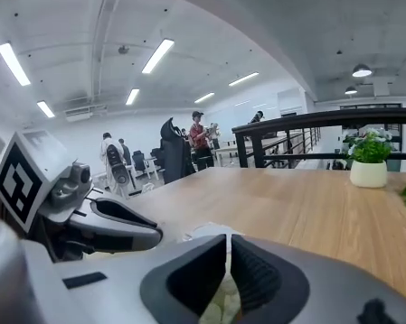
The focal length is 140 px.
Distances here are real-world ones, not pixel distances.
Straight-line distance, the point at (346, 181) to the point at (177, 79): 229.7 inches.
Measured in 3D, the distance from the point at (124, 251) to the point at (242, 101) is 241.2 inches.
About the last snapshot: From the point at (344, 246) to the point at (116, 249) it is 13.1 inches.
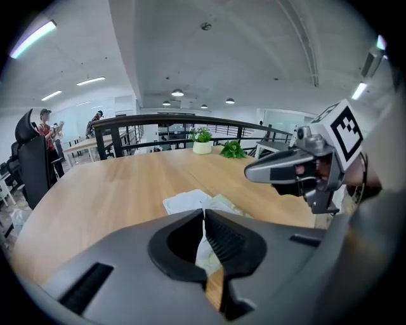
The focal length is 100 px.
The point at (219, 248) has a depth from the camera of 2.9 inches.
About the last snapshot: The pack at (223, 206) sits 6.6 inches from the camera.
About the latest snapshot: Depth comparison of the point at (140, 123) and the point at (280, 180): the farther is the point at (140, 123).
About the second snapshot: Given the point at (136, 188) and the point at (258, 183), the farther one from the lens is the point at (258, 183).
